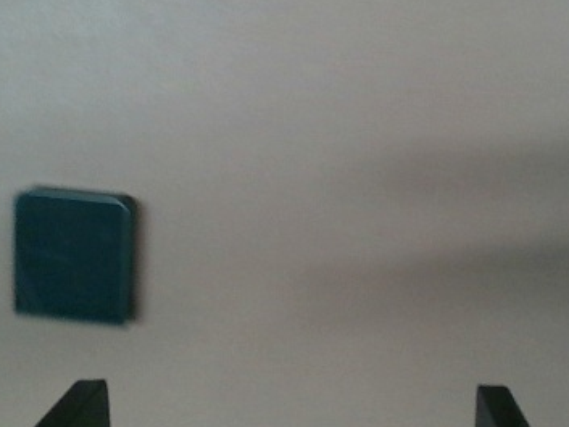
**The surface at (36, 160) is how far from the camera? A rough figure will do.**
about 404 mm

**Tell me the distance from the camera to the surface at (418, 397). A rough figure will do.**
about 408 mm

**What's the camera's distance to the surface at (340, 400)? A rough figure will do.**
about 416 mm

**Given 200 mm, is the surface at (365, 203) nearer the camera than that? (Y/N)**
N

